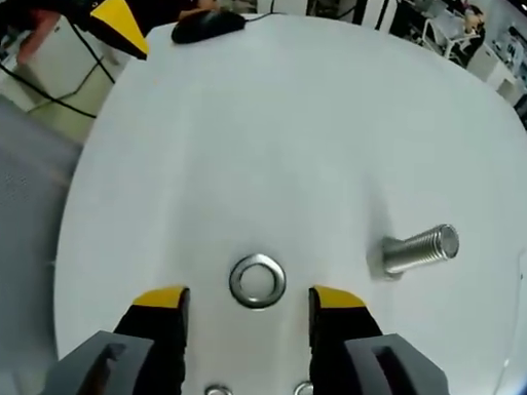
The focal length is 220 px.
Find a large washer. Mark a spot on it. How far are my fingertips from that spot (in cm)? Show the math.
Where the fingertips would meet: pixel (245, 294), depth: about 12.5 cm
Large washer: pixel (258, 280), depth: about 12.9 cm
Ahead = object depth - fingertip depth = 12.9 - 12.5 = 0.4 cm
Right of the fingertips: about 0.8 cm
Down from the fingertips: about -0.8 cm
Straight-line distance = sqrt(ahead^2 + right^2 + down^2) = sqrt(0.4^2 + 0.8^2 + (-0.8)^2) = 1.2 cm
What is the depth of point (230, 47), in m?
0.23
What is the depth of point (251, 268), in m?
0.13
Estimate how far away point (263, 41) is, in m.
0.23
